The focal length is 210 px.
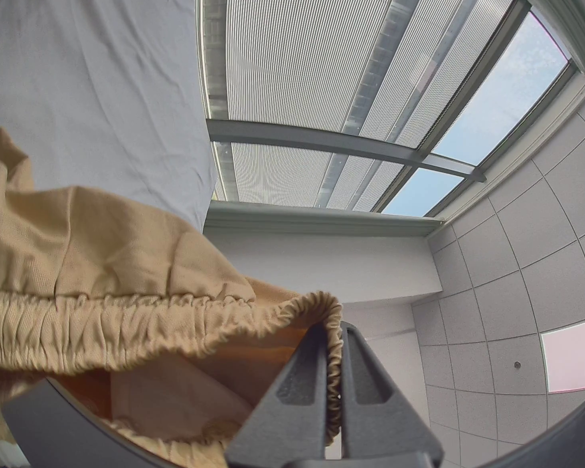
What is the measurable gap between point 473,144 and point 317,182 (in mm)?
1550

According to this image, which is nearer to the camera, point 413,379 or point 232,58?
point 232,58

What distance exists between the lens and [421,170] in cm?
161.2

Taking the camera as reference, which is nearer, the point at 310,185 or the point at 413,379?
the point at 310,185

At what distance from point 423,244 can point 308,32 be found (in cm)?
267.8

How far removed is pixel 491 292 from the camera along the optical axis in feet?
4.810

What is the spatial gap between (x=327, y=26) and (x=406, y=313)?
3.277 metres

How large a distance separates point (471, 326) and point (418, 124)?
2.204 meters

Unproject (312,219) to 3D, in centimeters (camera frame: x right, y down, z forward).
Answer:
(19.4, -13.8, 200.8)

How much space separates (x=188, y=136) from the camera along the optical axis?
3.064 feet

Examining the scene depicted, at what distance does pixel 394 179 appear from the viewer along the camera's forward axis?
1.735 meters

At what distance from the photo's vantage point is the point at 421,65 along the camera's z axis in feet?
2.791

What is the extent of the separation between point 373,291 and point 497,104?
2151 mm

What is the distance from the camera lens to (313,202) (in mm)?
2023

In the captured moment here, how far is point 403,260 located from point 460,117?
1.725 metres

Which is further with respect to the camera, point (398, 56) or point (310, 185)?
point (310, 185)

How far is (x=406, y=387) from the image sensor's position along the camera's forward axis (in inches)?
85.32

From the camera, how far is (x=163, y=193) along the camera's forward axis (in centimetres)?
78.5

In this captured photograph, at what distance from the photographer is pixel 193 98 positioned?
0.878m

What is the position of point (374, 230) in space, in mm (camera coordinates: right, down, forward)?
(942, -31, 2266)

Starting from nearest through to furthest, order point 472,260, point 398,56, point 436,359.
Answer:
point 398,56 → point 472,260 → point 436,359

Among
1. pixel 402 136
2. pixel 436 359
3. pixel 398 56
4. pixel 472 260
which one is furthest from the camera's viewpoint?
pixel 436 359

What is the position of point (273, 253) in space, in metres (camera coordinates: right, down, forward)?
(-0.201, 0.203, 2.149)
